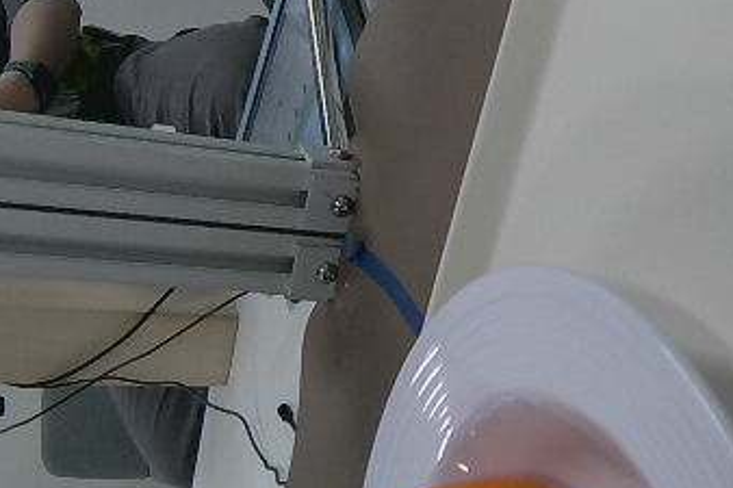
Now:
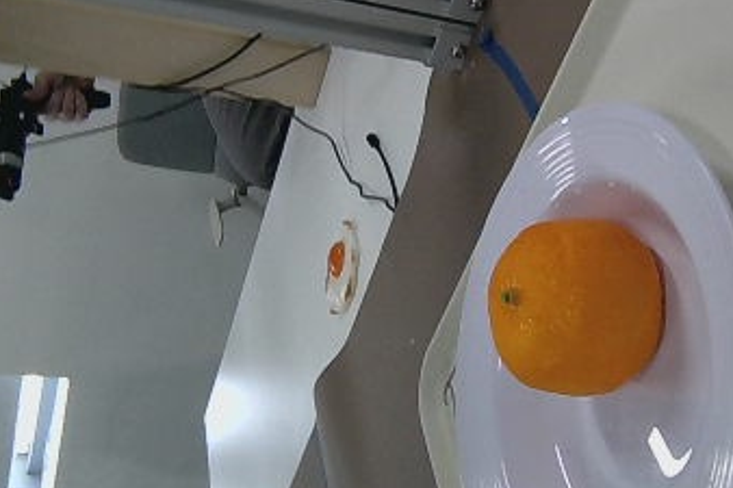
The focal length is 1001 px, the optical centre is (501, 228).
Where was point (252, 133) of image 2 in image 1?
[165, 425]
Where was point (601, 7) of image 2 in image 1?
[485, 167]
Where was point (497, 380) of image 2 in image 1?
out of view
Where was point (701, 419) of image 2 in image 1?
out of view
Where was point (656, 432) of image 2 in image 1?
out of view
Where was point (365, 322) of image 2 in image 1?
out of view
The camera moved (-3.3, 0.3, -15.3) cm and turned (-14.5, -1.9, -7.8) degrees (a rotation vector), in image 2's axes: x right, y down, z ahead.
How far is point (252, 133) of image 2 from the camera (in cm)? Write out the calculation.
In image 1: (165, 425)
Lens distortion: small
Corrected for the turn = (165, 425) rotated by (14.5, 1.9, 7.8) degrees = (199, 125)
Disparity in x = 199 - 252 = -53 px
Pixels from centre = 199 - 501 = -302 px
Depth = (focal length × move right - pixels from centre × move ahead) / disparity = (1001 × (-3.3) - (-302) × (-15.3)) / (-53) = (-3303.3 - 4620.6) / (-53) = -7923.9 / (-53) = 149.5 cm
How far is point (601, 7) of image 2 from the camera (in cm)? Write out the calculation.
In image 1: (485, 167)
Lens distortion: small
Corrected for the turn = (485, 167) rotated by (14.5, 1.9, 7.8) degrees = (545, -96)
Disparity in y = -96 - 7 = -103 px
Pixels from centre = -96 - 228 = -324 px
Depth = (focal length × move down - pixels from centre × move ahead) / disparity = (1001 × 0.3 - (-324) × (-15.3)) / (-103) = (300.3 - 4957.2) / (-103) = -4656.9 / (-103) = 45.2 cm
